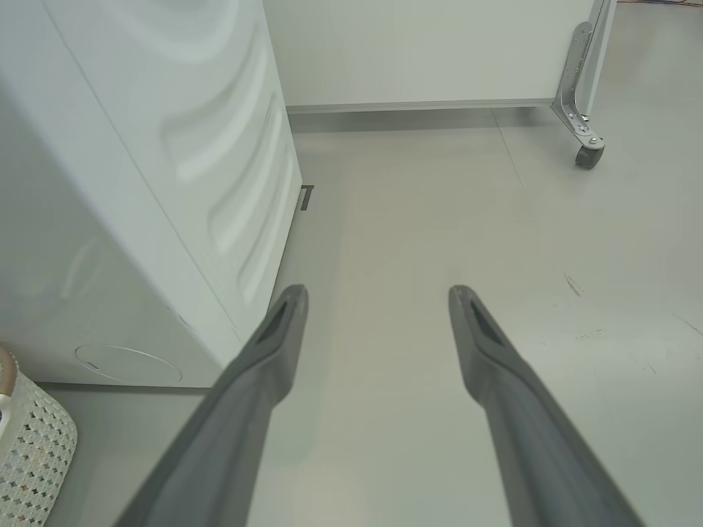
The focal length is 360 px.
Less than 1000 millimetres from the camera: is that where the spot at (348, 468) is? Yes or no?

Yes

What's the spatial distance between the spot at (210, 282) and the spot at (400, 410)?

276 millimetres

Which is farther away in this picture, the spot at (210, 282) or the spot at (400, 410)?

The spot at (400, 410)

Estimate the extra distance from the camera to the spot at (318, 414) compared with the spot at (127, 118).

183 millimetres

how far away is the spot at (219, 351) from the camera in this shot

399 millimetres

the depth at the spot at (126, 408)?

476 millimetres

What is the direct line distance between the spot at (348, 468) and the spot at (318, 414)?

77 millimetres

